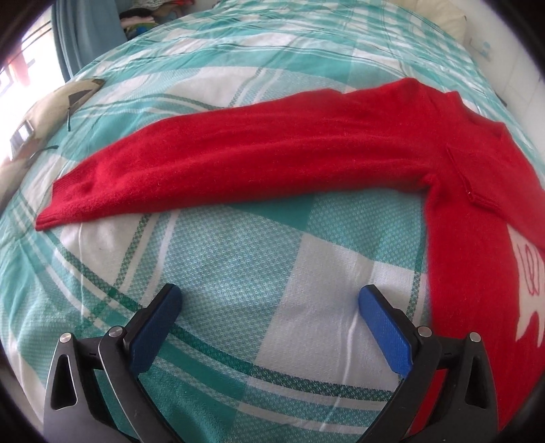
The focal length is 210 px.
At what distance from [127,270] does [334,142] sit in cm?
14.6

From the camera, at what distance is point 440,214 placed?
0.339 feet

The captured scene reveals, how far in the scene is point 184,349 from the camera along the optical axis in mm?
80

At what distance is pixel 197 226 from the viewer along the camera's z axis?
0.11 metres

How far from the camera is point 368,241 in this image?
0.326 feet

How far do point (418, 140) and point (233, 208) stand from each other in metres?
0.15

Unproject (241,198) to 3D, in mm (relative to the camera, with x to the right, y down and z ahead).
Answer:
(-15, -14, 112)

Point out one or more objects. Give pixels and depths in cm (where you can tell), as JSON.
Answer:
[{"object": "red knit sweater", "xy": [273, 157], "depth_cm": 11.8}, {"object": "patterned pillow", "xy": [44, 116]}, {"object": "teal-and-white plaid bed", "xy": [238, 259], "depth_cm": 9.7}]

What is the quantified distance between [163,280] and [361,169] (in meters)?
0.13

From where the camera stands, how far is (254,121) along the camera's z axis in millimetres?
138

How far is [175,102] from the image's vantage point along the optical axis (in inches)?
6.27

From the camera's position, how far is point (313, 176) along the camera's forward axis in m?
0.11

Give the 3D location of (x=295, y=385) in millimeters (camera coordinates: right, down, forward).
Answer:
(11, 68, 70)

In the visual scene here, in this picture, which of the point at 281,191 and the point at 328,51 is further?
the point at 328,51

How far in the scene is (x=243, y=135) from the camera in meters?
0.13

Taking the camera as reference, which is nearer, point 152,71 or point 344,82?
point 344,82

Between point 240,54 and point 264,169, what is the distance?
220mm

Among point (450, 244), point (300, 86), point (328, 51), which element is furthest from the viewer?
point (328, 51)
